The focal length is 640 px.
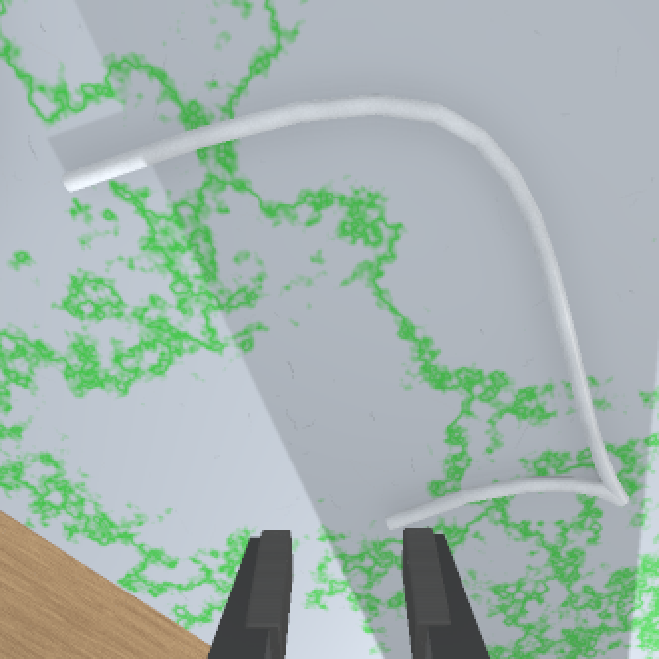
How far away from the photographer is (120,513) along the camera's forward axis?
11.84 inches

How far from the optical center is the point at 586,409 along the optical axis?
10.37 inches

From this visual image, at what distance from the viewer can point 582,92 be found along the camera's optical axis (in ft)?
0.74

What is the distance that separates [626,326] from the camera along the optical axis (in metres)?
0.26

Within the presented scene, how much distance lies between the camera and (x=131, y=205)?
24.7cm

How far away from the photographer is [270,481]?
0.29m

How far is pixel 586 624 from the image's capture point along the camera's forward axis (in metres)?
0.32

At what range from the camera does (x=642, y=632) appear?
0.32m

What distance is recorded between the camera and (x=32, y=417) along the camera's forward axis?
0.28 metres

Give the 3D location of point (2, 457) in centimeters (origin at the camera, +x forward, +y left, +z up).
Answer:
(29.2, 14.7, -5.8)
